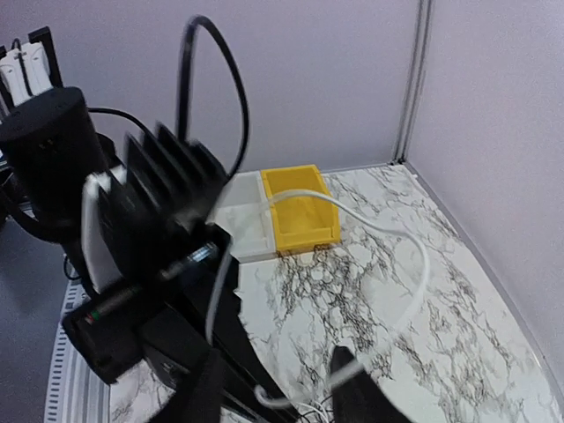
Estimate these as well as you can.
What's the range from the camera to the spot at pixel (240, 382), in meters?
0.117
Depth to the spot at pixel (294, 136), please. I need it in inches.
29.6
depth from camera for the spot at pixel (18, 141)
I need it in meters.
0.109
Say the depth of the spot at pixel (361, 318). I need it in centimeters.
45.9
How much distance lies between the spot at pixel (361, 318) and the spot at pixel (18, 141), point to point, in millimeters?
487
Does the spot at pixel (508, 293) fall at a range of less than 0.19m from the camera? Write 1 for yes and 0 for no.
0
